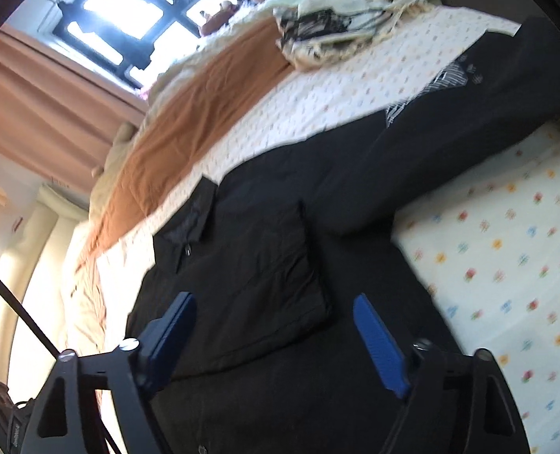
Looking through the camera, the spot at pixel <339, 79> is about 381 mm away.
Comparing how far the spot at pixel <250, 195> and the spot at pixel <112, 178> are from the camera, the nearer is the spot at pixel <250, 195>.
The actual distance between the spot at pixel <157, 192> and the spot at pixel <70, 172> is close to 1330 mm.
Of the spot at pixel <157, 192> and the spot at pixel <70, 172>, the one with the larger depth is the spot at pixel <70, 172>.
In camera coordinates, the spot at pixel <334, 416> has a depth of 149 mm.
